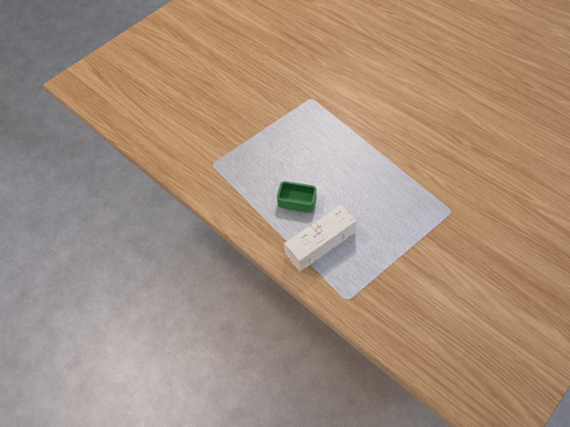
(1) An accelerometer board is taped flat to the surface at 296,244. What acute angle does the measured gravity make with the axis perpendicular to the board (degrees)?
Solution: 0°.
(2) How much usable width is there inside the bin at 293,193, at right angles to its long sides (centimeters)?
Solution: 4.0 centimeters.
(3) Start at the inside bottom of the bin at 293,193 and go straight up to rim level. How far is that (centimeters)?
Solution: 2.4 centimeters.
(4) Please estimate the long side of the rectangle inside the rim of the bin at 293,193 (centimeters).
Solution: 6.9 centimeters.
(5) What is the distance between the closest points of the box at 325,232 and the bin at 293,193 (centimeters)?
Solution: 4.6 centimeters.
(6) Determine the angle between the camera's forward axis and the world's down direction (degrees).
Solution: 32°.
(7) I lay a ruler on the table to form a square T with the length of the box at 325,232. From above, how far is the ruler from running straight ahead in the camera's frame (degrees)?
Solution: 37°.
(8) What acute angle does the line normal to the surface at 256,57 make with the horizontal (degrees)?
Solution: 90°.
